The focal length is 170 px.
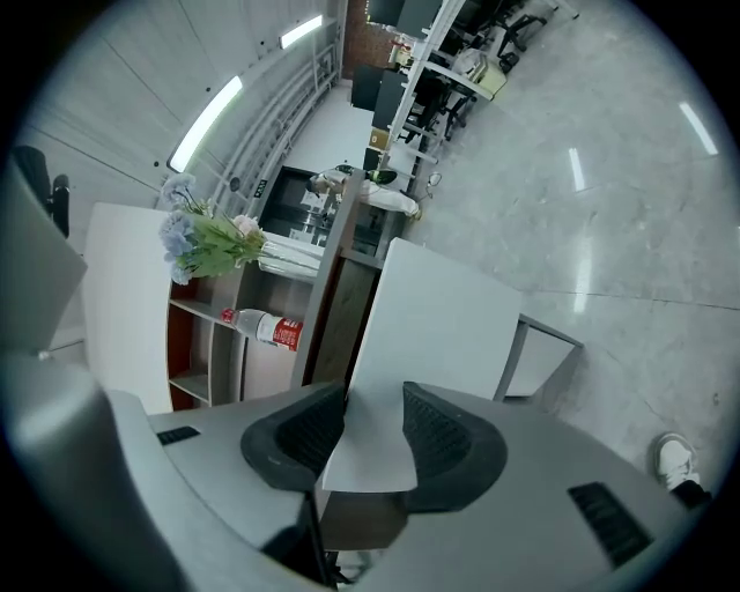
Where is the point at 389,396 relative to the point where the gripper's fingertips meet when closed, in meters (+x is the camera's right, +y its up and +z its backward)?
(0.018, -0.015, -0.002)

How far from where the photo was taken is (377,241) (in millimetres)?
3380

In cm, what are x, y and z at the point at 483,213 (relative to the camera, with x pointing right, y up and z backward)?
(71.9, 53.7, -96.3)

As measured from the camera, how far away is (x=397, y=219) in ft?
10.024

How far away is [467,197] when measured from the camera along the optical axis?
1.193 m

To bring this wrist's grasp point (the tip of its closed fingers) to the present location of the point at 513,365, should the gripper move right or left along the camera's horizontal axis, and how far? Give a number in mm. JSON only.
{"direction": "right", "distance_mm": 266}

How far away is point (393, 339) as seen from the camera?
108 mm

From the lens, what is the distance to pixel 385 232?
3155mm

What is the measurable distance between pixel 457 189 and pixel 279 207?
3143mm

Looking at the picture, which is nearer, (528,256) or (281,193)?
(528,256)

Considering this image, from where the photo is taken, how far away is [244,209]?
243.7 cm

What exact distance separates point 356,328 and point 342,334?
2.1cm

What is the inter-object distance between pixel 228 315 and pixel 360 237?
3250 mm

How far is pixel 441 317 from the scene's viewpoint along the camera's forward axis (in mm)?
110

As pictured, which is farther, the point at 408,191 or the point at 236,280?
the point at 408,191

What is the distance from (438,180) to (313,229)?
2.328 metres

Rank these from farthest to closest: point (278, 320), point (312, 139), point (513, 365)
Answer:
point (312, 139)
point (278, 320)
point (513, 365)

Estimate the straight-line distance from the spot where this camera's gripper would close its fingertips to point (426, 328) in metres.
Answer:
0.052

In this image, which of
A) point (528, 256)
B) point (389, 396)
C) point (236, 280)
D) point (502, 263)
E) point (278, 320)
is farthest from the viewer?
point (502, 263)

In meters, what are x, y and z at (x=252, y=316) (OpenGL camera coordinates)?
(-0.252, -0.043, -0.323)

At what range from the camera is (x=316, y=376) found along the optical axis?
20.3 cm

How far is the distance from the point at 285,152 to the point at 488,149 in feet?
11.968

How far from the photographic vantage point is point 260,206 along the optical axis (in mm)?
2742

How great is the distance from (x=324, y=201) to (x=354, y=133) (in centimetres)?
176.2

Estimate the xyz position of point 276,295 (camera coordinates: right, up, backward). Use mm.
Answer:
(-337, 2, -567)

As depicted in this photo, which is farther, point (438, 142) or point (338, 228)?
point (438, 142)

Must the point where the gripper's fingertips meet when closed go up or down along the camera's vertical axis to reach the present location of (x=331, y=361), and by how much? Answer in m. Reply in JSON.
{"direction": "down", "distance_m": 0.031}
